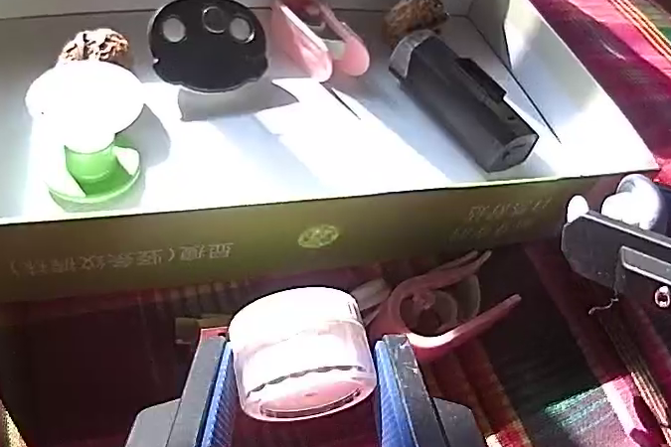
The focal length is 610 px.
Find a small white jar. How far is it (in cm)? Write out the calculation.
Pixel: (298, 353)
Edges: (289, 289), (313, 418)
Span in pixels = sqrt((313 - 289)^2 + (418 - 289)^2) = 131 px
Actual span: about 2.5 cm
Depth = focal length * actual span / span in pixels = 610 * 2.5 / 131 = 11.6 cm
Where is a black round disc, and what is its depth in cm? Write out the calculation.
Pixel: (209, 40)
Edges: (149, 48), (266, 40)
Span in pixels = sqrt((266 - 149)^2 + (48 - 40)^2) = 117 px
Actual span: about 4.6 cm
Depth = focal length * actual span / span in pixels = 610 * 4.6 / 117 = 24.0 cm
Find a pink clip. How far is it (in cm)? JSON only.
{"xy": [318, 35], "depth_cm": 24.9}
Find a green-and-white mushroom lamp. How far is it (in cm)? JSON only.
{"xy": [86, 129], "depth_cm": 17.1}
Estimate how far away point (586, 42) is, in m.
0.333
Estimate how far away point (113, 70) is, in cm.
18.1
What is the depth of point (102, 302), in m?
0.166
